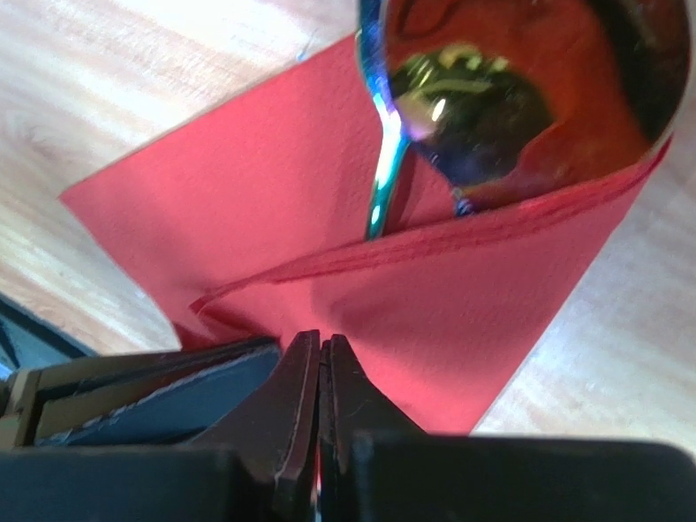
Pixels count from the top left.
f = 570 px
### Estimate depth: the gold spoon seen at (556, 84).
roughly 9.2 centimeters

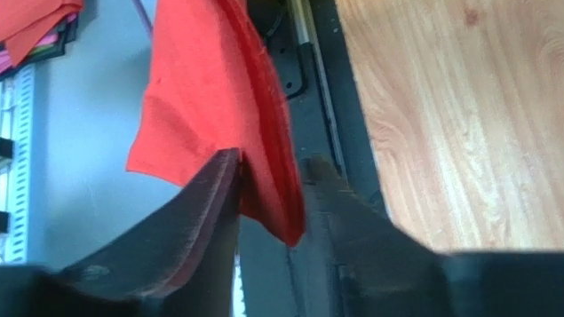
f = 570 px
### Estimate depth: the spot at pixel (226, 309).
roughly 12.7 centimeters

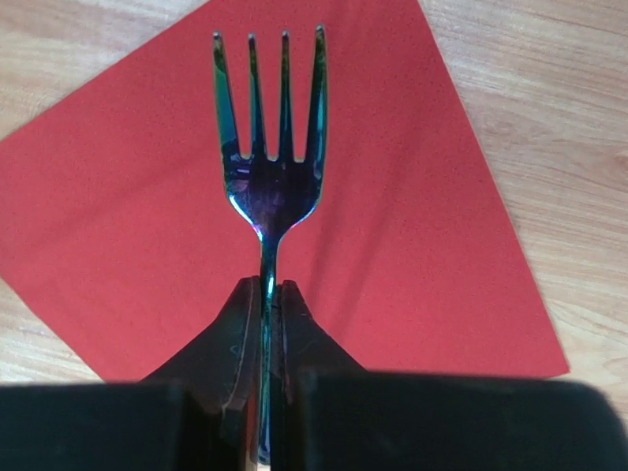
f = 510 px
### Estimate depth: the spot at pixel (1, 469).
roughly 2.9 centimeters

